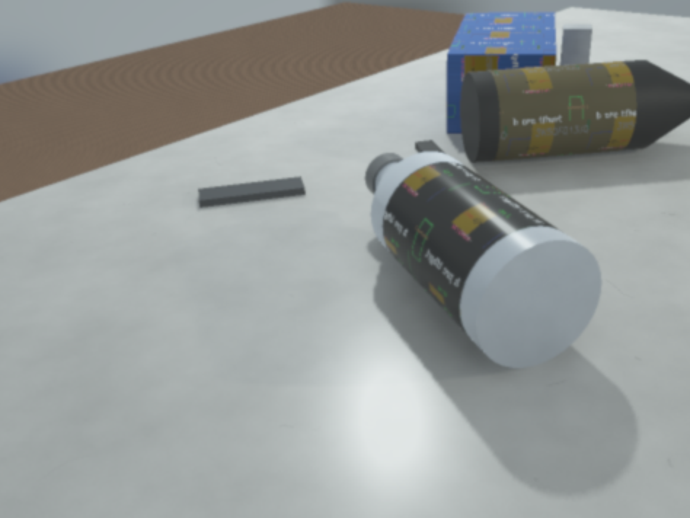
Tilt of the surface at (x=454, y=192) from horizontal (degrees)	15
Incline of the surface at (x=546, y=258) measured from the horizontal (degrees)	90
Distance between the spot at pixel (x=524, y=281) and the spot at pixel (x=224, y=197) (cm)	27.5
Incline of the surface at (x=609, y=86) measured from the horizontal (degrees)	46
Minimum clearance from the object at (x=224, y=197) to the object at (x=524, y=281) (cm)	7.5
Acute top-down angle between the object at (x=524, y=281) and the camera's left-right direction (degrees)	70
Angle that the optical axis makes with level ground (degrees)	28
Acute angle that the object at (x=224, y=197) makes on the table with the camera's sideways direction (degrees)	10
